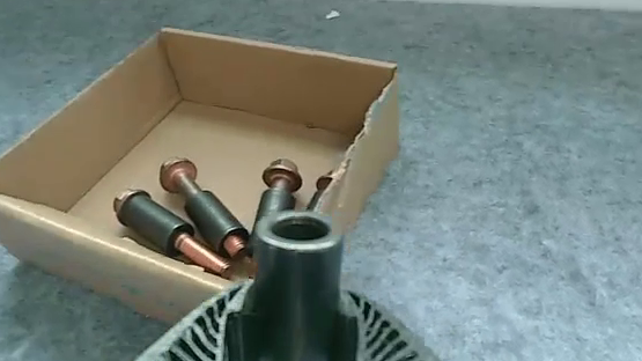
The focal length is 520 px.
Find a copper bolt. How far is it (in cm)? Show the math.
Pixel: (281, 174)
Edges: (265, 169), (301, 179)
Size in the image = sqrt((301 - 265)**2 + (179 - 169)**2) = 37 px
True size ~ 1.9 cm
Distance = focal length * true size / size in the image = 520 * 1.9 / 37 = 26.7 cm
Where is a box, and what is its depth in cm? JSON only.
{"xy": [233, 104], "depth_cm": 33.3}
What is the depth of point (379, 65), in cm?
26.7
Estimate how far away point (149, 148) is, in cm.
31.8
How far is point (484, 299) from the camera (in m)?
0.224
